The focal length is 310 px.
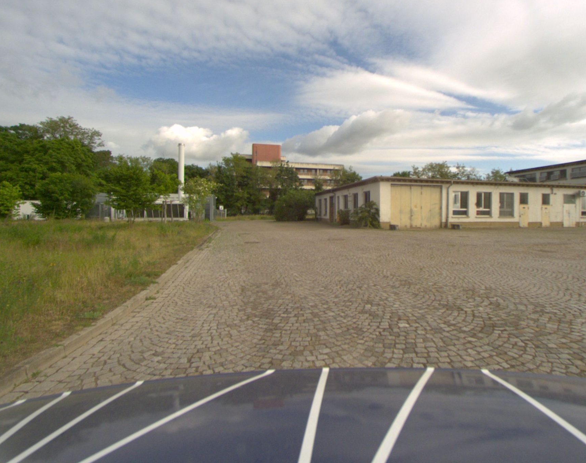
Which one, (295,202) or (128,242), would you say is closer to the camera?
(128,242)

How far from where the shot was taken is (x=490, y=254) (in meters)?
10.7

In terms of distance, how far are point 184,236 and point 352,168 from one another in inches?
2535

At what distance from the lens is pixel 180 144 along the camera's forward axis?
133ft

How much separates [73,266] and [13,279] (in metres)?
1.72

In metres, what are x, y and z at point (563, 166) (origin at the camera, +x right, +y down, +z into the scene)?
(32.09, -7.59, 32.97)

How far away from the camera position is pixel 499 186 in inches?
1018

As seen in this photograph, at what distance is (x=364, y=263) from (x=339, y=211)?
2696 cm

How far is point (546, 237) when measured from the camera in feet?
60.2

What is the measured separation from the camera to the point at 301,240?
1738cm

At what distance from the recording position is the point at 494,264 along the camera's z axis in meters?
8.57

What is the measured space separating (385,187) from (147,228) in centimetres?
1794

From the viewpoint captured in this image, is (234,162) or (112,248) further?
(234,162)

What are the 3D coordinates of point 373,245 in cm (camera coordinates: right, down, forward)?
(377, 65, 1403)

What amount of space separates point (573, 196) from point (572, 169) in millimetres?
7851

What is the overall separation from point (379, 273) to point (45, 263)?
8.68m

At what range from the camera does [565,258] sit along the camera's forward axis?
9.40 metres

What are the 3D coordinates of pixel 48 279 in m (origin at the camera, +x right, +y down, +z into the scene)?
(-4.41, 0.86, 6.28)

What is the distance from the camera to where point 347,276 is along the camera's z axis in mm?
7843

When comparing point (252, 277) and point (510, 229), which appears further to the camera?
point (510, 229)

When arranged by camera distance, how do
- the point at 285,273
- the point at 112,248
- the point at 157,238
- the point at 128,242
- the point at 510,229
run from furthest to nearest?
the point at 510,229 → the point at 157,238 → the point at 128,242 → the point at 112,248 → the point at 285,273

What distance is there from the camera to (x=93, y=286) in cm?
664

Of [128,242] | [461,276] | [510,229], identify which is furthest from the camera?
[510,229]
